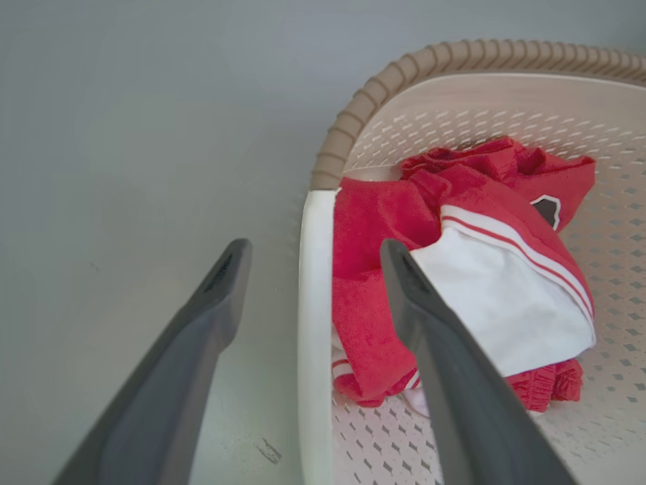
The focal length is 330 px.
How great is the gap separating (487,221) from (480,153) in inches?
1.96

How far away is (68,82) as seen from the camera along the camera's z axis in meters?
0.210

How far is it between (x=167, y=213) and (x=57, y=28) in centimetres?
15.0

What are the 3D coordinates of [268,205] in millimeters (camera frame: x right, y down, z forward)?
(-42, -28, 249)

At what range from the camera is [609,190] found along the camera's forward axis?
0.241 meters

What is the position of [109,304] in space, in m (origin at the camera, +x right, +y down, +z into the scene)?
(-0.153, 0.045, 0.225)

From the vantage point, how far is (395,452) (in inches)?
7.60

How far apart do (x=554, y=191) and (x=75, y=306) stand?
0.345 m

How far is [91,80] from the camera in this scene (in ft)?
0.699

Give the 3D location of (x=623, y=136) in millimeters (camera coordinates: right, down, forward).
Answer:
(189, -67, 206)

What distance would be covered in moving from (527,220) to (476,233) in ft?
0.149

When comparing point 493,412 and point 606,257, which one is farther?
point 606,257

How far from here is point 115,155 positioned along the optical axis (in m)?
0.220

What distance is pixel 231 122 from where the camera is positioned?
239mm

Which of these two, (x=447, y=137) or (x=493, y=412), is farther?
(x=447, y=137)

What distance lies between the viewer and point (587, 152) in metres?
0.230

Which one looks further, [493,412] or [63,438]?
[63,438]

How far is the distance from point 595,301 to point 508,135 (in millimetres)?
153

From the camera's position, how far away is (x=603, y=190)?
0.244 m

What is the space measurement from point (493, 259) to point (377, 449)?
128 millimetres

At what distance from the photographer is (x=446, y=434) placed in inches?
2.70
